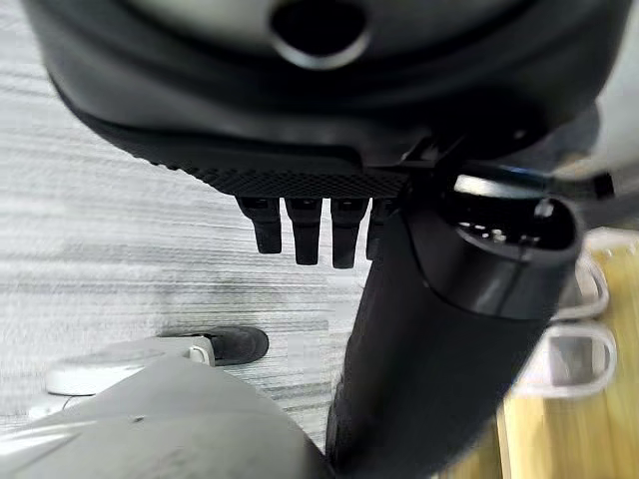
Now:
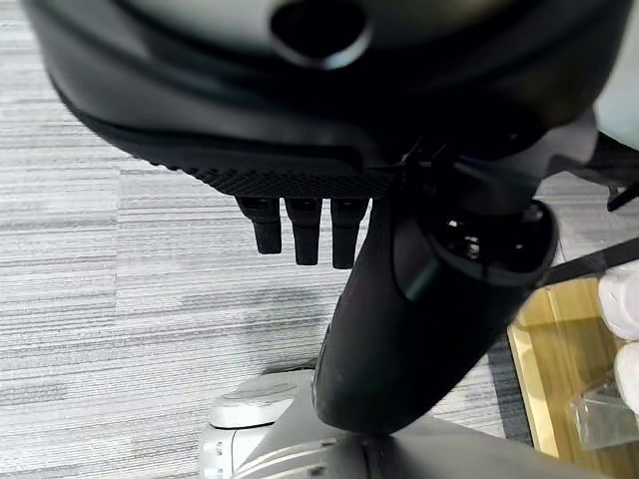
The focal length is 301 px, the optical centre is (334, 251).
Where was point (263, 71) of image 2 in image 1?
on the gripper
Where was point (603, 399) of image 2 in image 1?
hidden
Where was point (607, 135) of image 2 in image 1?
hidden
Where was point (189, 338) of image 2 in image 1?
[68, 291]
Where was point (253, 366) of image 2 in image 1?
[145, 329]
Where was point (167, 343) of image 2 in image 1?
[39, 294]
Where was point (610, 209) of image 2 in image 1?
hidden
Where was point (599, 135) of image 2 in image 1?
hidden
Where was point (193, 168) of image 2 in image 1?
on the gripper
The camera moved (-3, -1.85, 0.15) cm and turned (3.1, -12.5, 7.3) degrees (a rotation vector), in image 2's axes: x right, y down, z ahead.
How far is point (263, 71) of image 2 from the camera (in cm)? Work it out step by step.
Same point in image 1: it moves with the camera, so can't triangulate
Depth by eye ≈ 4.4 cm
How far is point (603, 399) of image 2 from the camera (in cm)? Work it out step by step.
Same point in image 1: hidden, so can't triangulate
Depth by eye ≈ 44.3 cm
